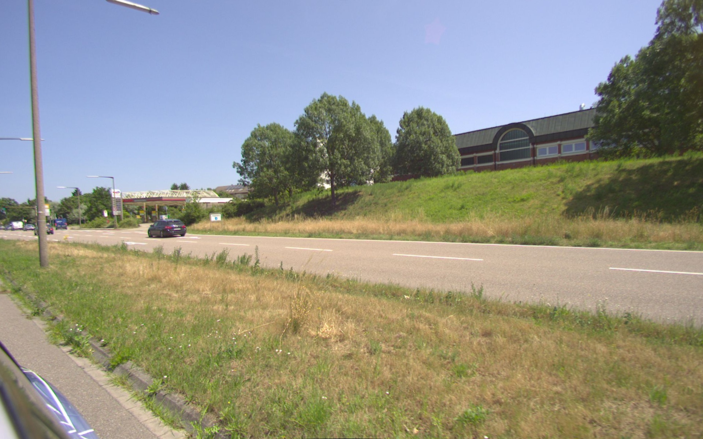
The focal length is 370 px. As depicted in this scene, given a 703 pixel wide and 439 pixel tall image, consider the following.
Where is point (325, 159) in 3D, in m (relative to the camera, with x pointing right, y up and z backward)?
(-1.85, 5.06, -32.47)

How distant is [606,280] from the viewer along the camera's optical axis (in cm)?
698

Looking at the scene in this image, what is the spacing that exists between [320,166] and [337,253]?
65.9 ft

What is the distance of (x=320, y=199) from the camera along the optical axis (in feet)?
134

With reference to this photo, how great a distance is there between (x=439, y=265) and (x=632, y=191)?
15875 millimetres

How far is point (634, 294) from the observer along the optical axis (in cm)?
591

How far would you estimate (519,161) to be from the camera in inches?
1605

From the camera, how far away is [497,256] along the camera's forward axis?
10.7 metres

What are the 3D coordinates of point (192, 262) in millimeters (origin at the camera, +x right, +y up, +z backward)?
(-4899, -1377, -11635)

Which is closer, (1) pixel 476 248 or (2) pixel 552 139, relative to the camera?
(1) pixel 476 248

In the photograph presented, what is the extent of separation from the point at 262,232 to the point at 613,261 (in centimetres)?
2195

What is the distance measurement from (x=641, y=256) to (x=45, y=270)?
651 inches

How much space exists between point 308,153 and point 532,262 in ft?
87.3

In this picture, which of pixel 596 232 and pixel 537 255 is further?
pixel 596 232

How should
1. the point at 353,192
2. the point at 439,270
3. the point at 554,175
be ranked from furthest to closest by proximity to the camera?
the point at 353,192 → the point at 554,175 → the point at 439,270

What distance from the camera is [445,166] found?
3877 cm

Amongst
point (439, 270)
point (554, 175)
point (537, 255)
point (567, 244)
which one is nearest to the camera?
point (439, 270)

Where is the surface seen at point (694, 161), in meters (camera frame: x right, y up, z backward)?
(18.73, 2.94, -19.66)

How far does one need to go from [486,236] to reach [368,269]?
25.9 ft

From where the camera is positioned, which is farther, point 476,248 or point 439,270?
point 476,248

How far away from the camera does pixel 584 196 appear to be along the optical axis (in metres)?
20.6

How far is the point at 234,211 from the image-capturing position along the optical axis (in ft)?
171

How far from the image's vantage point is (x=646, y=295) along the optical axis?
5925 millimetres
